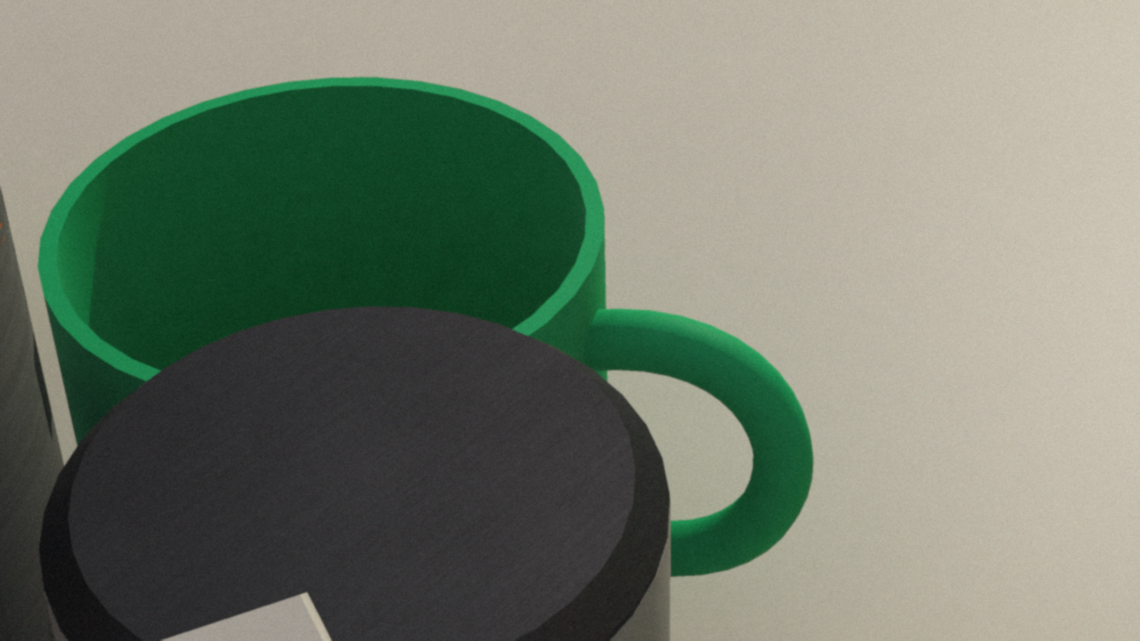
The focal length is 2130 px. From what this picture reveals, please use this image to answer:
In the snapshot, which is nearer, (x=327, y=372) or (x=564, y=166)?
(x=327, y=372)

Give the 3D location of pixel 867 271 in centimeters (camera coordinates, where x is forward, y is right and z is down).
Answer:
(46.3, 6.5, -1.1)

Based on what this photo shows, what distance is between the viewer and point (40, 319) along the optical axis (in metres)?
0.46

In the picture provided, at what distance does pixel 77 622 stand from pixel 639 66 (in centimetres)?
32.1

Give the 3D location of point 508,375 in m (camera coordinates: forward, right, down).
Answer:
(0.264, -0.008, 0.007)

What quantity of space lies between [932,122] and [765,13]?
0.212 feet

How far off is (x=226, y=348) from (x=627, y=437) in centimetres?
5.4

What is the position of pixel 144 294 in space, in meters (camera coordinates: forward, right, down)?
(0.384, -0.076, -0.005)

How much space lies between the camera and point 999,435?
0.42 m

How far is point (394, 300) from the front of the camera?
41.1 cm

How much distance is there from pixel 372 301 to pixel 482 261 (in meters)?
0.03

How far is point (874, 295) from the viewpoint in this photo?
0.46 metres

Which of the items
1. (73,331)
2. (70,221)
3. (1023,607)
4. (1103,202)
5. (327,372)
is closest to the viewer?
(327,372)

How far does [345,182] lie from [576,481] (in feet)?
0.52

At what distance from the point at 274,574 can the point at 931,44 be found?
34.0cm

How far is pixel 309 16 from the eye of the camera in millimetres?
558

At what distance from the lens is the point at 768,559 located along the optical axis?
394mm

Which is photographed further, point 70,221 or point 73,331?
point 70,221

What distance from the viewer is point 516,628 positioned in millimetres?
230

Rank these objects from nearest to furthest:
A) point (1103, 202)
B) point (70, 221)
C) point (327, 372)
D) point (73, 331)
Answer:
point (327, 372) → point (73, 331) → point (70, 221) → point (1103, 202)

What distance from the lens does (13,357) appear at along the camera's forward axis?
27.6 cm

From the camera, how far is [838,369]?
17.20 inches
